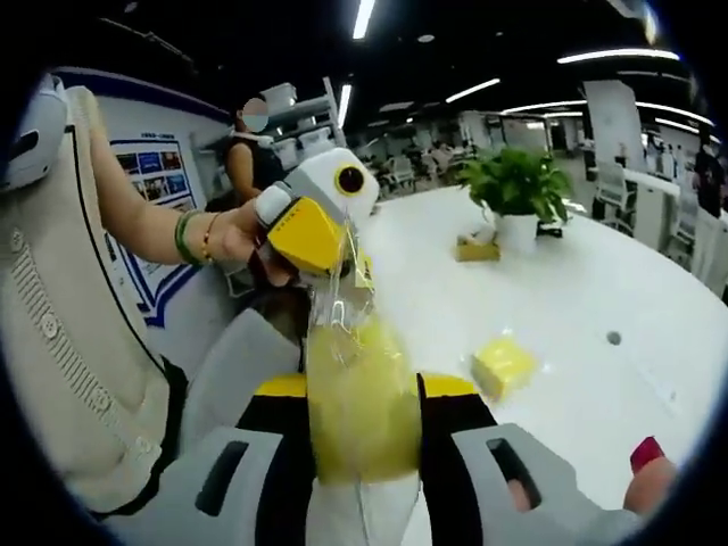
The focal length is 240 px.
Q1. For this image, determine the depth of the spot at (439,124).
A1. 450.0 cm

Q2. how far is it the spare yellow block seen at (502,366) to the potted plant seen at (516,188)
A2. 46.0 cm

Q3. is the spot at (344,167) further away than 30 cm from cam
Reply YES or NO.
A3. NO

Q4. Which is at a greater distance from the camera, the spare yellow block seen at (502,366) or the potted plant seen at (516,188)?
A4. The potted plant

